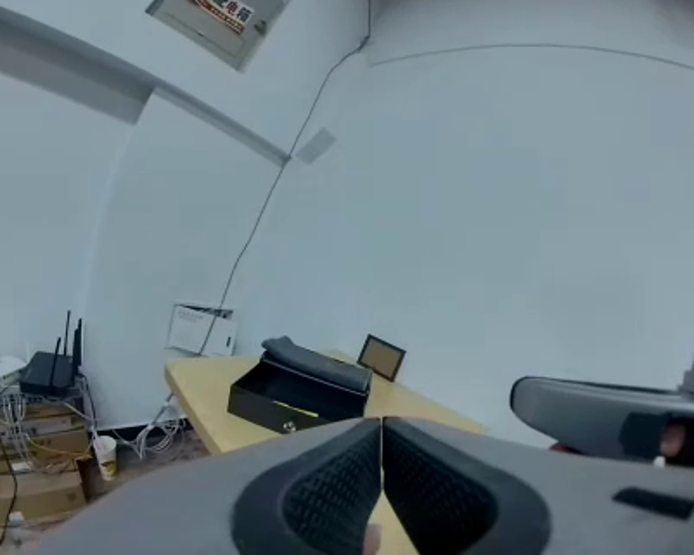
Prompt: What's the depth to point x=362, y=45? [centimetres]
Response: The depth is 124.1 cm.

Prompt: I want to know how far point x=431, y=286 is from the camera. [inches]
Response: 31.4 in or so.

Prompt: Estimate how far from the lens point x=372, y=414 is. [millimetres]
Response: Point x=372, y=414 sits about 573 mm away.

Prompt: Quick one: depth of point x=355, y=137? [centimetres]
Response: That's 111.8 cm.

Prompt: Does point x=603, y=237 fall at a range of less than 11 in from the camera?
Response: no

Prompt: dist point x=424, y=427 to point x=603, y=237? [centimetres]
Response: Close to 80.2 cm.

